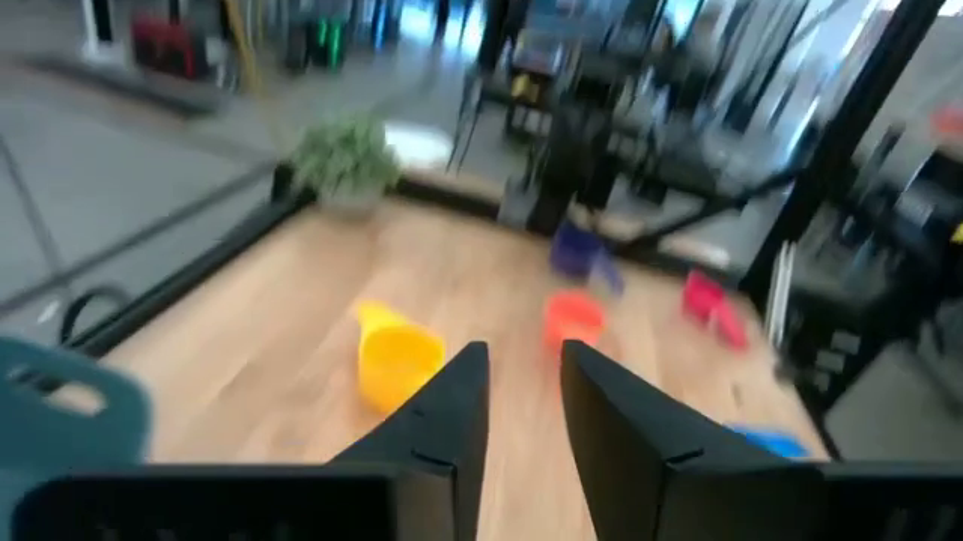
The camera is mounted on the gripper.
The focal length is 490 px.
| sideways alignment to the yellow scoop-like cup at (399,350) (m; count left as positive) | +0.098 |
| fingertip plane to the yellow scoop-like cup at (399,350) (m) | 0.341 |
